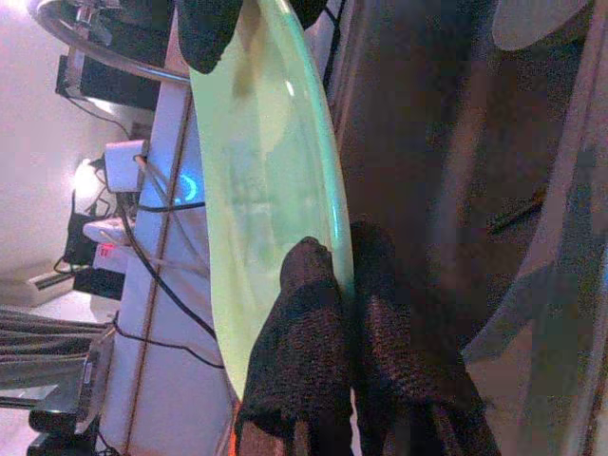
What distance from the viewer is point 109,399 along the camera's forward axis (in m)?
0.534

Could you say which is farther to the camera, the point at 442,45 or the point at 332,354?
the point at 442,45

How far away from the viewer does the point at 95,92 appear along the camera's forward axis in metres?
0.607

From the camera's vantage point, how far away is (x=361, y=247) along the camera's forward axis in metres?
0.085

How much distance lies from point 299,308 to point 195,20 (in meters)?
0.117

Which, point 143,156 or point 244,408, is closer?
point 244,408

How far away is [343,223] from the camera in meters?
0.081

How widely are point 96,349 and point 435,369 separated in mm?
539

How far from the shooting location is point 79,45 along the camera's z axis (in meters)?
0.365

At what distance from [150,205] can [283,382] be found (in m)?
0.508

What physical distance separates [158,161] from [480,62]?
44.6cm

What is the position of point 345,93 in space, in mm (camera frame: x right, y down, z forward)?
(51, -182, 495)

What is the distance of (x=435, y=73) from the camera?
0.496m

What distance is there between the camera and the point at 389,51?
48.6 cm

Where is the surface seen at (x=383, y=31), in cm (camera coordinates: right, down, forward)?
(9.8, -25.7, 48.2)

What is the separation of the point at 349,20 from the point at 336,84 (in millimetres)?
108

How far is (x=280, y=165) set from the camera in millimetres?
162

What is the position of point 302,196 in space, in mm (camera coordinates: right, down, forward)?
(-1, -14, 149)

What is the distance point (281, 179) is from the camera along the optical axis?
0.164m

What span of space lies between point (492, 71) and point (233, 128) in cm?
40.6

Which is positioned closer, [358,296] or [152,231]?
[358,296]
